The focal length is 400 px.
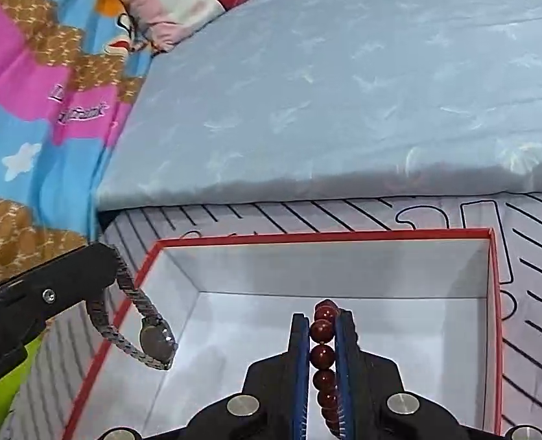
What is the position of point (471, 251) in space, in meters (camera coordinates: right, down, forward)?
(0.107, 0.017, 0.197)

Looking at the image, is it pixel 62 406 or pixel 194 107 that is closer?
pixel 62 406

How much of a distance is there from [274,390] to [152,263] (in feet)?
0.704

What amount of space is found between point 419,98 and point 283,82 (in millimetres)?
177

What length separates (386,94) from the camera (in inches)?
14.30

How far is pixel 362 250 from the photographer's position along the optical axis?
0.740 feet

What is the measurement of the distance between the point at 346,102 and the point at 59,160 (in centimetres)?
38.8

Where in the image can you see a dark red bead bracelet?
(324, 357)

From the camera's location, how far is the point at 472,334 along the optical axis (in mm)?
210

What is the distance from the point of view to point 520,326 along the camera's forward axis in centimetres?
19.9

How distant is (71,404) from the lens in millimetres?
290

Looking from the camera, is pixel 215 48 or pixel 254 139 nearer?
pixel 254 139

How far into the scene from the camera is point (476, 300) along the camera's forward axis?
224 millimetres

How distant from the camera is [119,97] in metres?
0.586

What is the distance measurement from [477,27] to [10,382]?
675mm

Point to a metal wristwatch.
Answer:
(146,334)

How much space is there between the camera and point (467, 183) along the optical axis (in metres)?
0.270

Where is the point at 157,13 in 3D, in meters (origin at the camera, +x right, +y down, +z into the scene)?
(-0.257, -0.441, 0.762)
